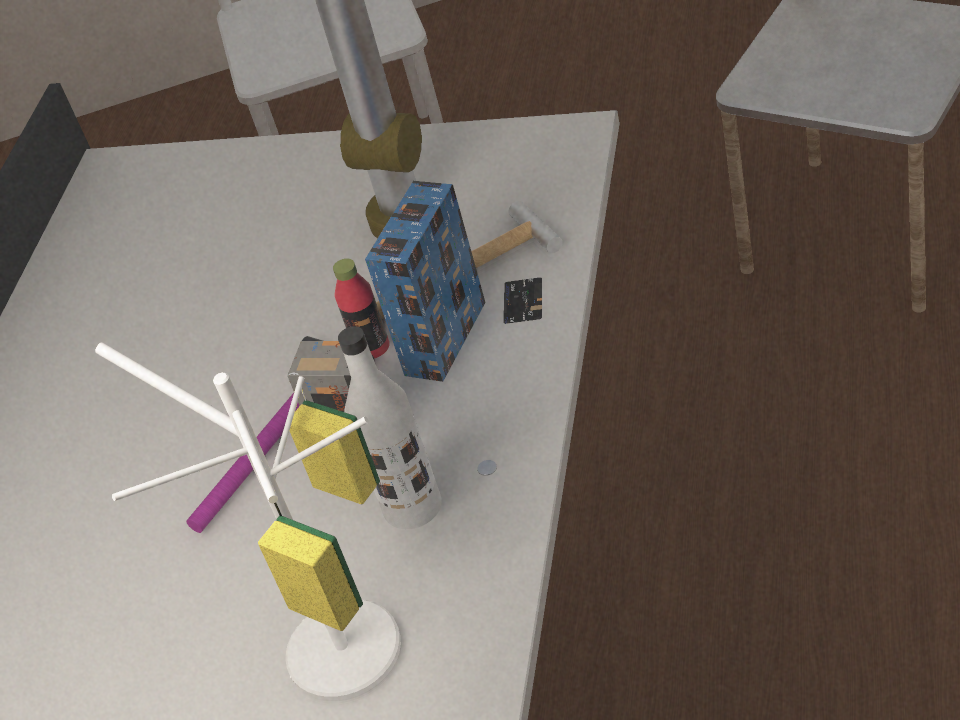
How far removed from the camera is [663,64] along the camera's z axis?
4067mm

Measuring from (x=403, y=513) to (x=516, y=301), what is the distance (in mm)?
414

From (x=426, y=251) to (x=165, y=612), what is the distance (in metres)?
0.560

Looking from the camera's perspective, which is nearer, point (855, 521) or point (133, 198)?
point (133, 198)

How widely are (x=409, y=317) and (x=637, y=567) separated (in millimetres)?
1045

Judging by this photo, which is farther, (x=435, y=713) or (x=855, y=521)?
(x=855, y=521)

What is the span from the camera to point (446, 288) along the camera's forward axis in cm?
213.8

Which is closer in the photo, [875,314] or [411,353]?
[411,353]

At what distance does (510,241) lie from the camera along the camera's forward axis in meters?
2.316

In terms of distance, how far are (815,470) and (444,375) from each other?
3.681ft

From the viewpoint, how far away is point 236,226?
2.509 meters

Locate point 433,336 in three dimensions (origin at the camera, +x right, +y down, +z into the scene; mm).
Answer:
(-61, -31, 2120)

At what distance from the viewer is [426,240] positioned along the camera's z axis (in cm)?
206.4

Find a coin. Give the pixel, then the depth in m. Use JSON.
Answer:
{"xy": [487, 467], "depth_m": 2.037}

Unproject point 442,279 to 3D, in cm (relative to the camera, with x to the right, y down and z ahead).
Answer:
(-5.0, -10.6, 212.3)

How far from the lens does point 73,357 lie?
7.754 ft

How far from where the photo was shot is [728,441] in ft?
10.279

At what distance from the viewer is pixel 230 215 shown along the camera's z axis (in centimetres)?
253.2
